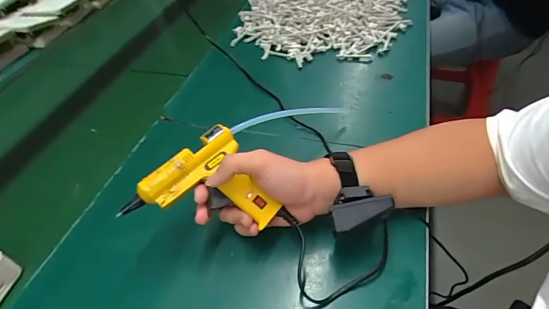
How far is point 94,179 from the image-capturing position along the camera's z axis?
2.797 feet

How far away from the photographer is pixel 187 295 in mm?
425

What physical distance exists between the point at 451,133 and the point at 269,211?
0.249 metres

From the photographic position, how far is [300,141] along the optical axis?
53.5 centimetres

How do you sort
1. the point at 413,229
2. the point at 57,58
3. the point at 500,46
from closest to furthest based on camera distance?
the point at 413,229 → the point at 57,58 → the point at 500,46

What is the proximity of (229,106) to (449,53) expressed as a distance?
0.784 meters

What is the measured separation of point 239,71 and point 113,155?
1.300 ft

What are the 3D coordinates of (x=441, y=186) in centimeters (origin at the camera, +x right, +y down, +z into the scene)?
(20.5, 4.0, 41.2)

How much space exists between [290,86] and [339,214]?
1.226 feet

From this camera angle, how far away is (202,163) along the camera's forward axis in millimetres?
384

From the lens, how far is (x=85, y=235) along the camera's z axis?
430mm

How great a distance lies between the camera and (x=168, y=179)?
372 millimetres

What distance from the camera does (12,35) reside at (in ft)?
2.665

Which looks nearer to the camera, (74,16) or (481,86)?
(74,16)

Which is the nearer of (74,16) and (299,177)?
(299,177)

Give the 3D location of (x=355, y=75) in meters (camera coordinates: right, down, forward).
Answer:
(0.149, -0.146, 0.629)

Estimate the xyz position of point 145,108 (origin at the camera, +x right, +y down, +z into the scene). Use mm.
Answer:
(-293, -104, 797)

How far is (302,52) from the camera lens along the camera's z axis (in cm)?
69.1

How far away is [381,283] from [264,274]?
0.133 meters

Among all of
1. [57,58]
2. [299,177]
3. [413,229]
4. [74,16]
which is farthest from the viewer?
[74,16]

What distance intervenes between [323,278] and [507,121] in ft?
0.904

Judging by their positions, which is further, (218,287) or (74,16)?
(74,16)

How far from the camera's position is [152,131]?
23.26 inches
